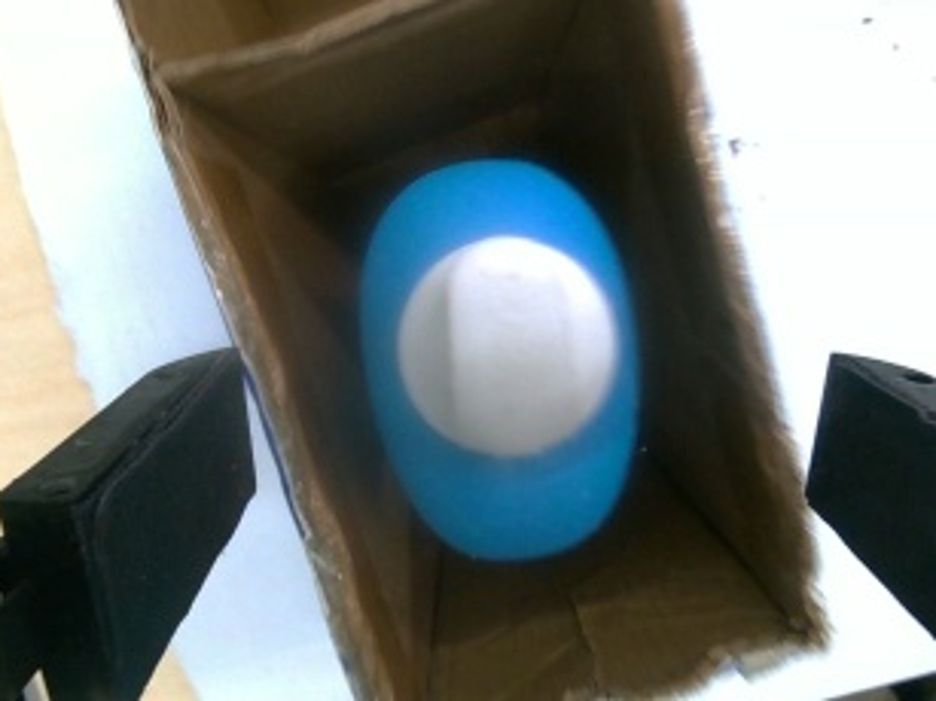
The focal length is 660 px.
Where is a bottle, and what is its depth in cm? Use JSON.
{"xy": [504, 348], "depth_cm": 9.5}
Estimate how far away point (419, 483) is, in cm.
12.9
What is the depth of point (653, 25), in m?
0.13
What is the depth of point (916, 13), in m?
0.28
